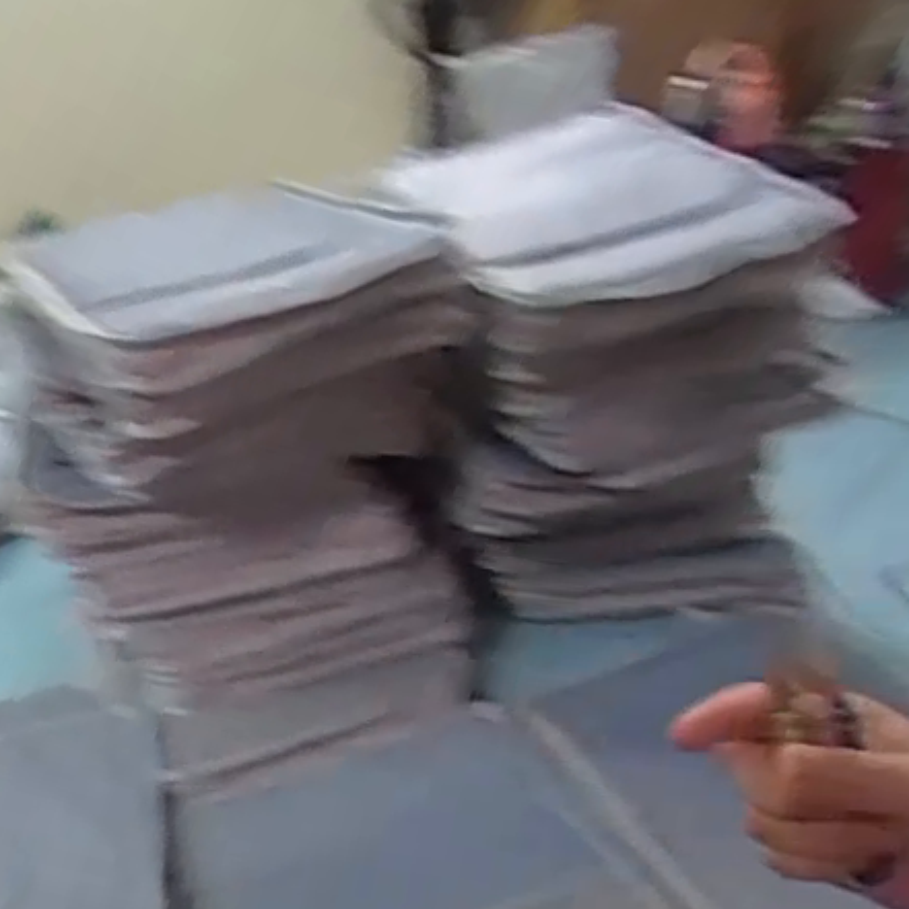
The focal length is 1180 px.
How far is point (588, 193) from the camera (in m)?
0.801
